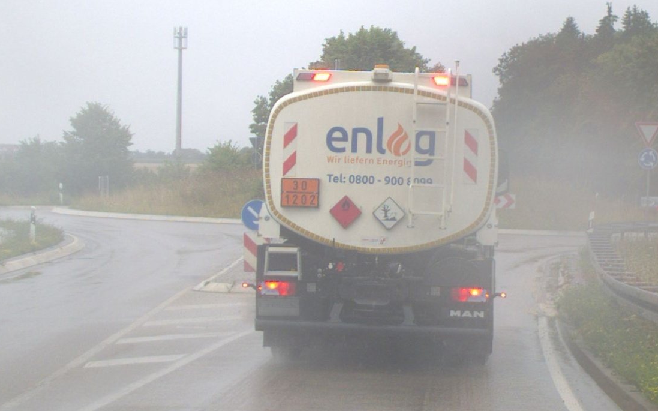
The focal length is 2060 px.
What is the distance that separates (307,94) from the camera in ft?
68.3

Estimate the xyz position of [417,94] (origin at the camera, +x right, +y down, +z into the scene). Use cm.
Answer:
(88, -110, 2056)

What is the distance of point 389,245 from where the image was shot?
67.4ft

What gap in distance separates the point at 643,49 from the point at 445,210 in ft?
8.27

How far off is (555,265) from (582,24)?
240 cm

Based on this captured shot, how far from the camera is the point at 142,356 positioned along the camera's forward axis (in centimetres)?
2071

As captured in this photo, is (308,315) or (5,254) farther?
(5,254)

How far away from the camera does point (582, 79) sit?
20483mm

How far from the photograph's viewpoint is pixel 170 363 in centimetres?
2078

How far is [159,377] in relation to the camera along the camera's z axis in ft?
67.1

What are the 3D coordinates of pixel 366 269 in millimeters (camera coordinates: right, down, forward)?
(374, 636, 20559)

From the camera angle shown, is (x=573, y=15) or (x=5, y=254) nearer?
(x=573, y=15)

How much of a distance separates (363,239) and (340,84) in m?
1.55

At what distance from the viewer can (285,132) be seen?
67.7ft

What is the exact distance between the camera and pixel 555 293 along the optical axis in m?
20.4

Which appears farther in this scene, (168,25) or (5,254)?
(5,254)

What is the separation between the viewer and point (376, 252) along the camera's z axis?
20.6 m

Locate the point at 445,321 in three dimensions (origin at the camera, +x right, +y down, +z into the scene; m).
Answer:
(1.17, 1.15, 20.51)

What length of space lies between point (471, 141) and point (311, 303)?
226cm

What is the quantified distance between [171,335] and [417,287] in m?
2.52

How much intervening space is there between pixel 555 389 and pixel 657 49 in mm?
3490
